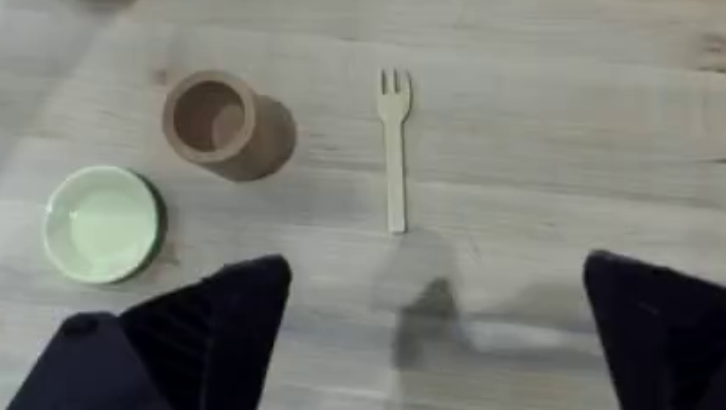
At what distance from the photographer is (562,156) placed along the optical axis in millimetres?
420

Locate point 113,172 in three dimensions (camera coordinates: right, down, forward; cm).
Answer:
(-16.5, -2.1, 45.8)

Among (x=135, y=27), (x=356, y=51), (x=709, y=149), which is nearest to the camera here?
(x=709, y=149)

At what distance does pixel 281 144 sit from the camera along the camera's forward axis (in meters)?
0.438

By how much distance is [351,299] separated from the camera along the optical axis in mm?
430

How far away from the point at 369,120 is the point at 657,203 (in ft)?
0.647

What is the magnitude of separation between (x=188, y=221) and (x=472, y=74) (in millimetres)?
216

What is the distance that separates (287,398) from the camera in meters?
0.428

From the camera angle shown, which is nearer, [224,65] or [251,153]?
[251,153]

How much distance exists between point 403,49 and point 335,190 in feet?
0.352

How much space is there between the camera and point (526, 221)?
41.8cm

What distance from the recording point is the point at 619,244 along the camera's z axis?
15.95 inches

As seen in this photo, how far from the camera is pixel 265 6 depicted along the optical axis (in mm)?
470

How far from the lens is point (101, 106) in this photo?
0.479 meters

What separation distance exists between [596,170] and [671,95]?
71mm

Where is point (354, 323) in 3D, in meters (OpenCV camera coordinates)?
(-0.005, 0.077, 0.428)

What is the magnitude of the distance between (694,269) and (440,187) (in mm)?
171

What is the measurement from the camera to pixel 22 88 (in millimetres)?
491

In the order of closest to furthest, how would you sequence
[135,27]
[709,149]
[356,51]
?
[709,149] < [356,51] < [135,27]

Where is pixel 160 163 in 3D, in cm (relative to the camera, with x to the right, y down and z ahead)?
(-13.7, -2.8, 46.6)

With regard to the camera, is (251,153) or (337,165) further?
(337,165)

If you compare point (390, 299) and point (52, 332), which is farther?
point (52, 332)

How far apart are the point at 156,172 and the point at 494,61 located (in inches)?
9.53
